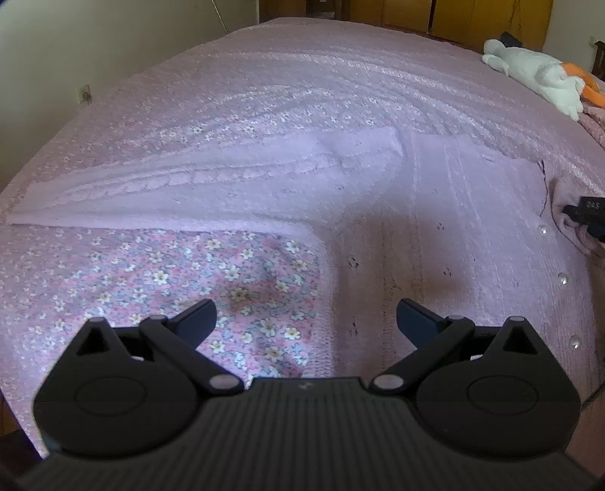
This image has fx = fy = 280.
### distance camera the pale pink knit cardigan located at [434, 226]
(in centimetres) Digits only.
23.0

### distance camera the spot at pixel [290, 138]
(in centimetres) Digits only.
30.5

### distance camera the bed located at [302, 68]
(in centimetres) Digits only.
47.6

### distance camera the spot at pixel [96, 114]
(in centimetres) Digits only.
38.3

